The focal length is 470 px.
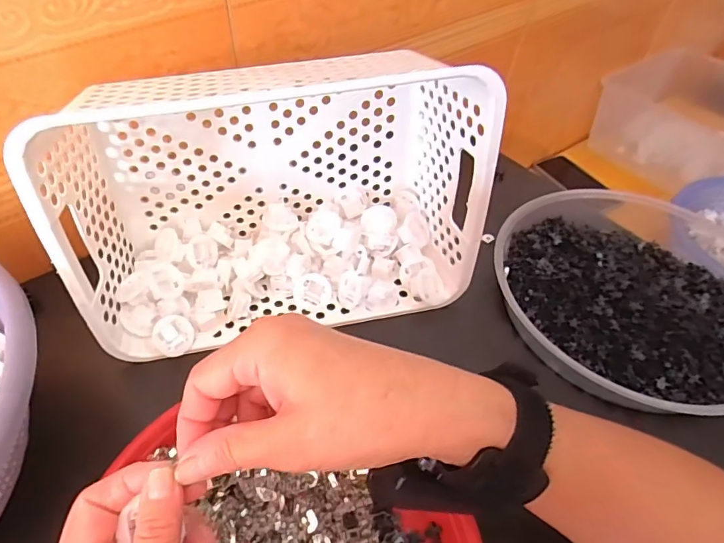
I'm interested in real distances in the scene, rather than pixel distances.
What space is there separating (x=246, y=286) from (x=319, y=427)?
0.777 feet

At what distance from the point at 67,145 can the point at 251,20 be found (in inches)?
8.26

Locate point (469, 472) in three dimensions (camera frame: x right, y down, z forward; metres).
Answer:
(0.047, 0.090, 0.215)

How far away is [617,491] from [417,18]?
0.518 m

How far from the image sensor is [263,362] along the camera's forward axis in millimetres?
199

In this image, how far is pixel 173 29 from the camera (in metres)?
0.386

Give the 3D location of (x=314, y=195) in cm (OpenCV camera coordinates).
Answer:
(-4.7, -7.4, 45.2)

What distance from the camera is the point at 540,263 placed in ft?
1.420

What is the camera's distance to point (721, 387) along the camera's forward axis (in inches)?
14.76

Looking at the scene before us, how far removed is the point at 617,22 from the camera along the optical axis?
34.30 inches

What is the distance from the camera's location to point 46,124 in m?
0.254

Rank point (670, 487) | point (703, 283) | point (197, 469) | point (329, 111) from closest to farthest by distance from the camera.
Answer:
point (197, 469) < point (670, 487) < point (329, 111) < point (703, 283)

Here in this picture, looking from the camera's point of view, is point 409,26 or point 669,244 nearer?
point 409,26

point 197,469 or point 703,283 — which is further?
point 703,283

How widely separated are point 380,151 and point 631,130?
2.788ft

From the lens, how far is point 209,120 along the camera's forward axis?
38.1 centimetres

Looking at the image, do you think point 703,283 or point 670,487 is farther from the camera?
point 703,283

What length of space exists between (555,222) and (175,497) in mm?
404

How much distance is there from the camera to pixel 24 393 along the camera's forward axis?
9.57 inches

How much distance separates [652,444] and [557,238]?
0.772 ft

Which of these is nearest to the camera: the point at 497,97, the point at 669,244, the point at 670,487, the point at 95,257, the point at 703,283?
the point at 670,487

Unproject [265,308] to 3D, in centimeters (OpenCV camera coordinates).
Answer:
(-8.8, 3.4, 41.7)

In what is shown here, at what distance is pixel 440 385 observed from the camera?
0.657 ft
